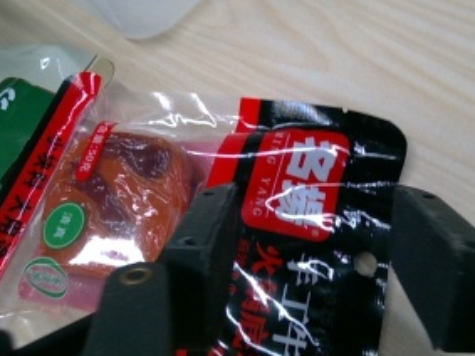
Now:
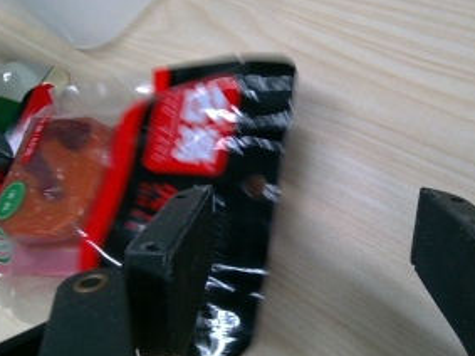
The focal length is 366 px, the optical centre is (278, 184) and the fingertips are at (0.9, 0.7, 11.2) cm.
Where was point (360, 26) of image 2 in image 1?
[457, 48]
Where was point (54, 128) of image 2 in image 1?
[118, 143]
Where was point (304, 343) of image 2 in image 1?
out of view
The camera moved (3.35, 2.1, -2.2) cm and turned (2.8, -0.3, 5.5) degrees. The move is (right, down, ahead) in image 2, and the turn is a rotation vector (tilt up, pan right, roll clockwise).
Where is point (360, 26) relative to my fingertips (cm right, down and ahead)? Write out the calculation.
Same point in image 1: (457, 48)
Lens distortion: small
Without the rotation = (457, 48) rotated by (-2.8, 0.3, -5.5) degrees = (443, 51)
Disparity in x = 443 - 360 = 83 px
Pixels from centre = 443 - 278 = 165 px
Depth = (focal length × move right - pixels from centre × move ahead) / disparity = (366 × 3.35 - 165 × (-2.2)) / 83 = (1226.1 - (-363)) / 83 = 1589.1 / 83 = 19.1 cm
Right of the camera = (x - centre x) × depth / focal length = (360 - 278) × 19.1 / 366 = 4.3 cm
Down from the camera = (y - centre y) × depth / focal length = (26 - 184) × 19.1 / 366 = -8.2 cm
Offset = (right, down, depth) - fingertips = (4.3, -8.2, 19.1) - (0.9, 0.7, 11.2) = (3.4, -8.9, 7.9) cm
Between the fingers? no
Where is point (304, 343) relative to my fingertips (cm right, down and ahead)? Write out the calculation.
Same point in image 1: out of view, so can't triangulate
Estimated depth ≈ 12.8 cm
Right of the camera = (x - centre x) × depth / focal length = (304 - 278) × 12.8 / 366 = 0.9 cm
Down from the camera = (y - centre y) × depth / focal length = (343 - 184) × 12.8 / 366 = 5.6 cm
Offset = (right, down, depth) - fingertips = (0.9, 5.6, 12.8) - (0.9, 0.7, 11.2) = (0.0, 4.9, 1.6) cm
Between the fingers? no
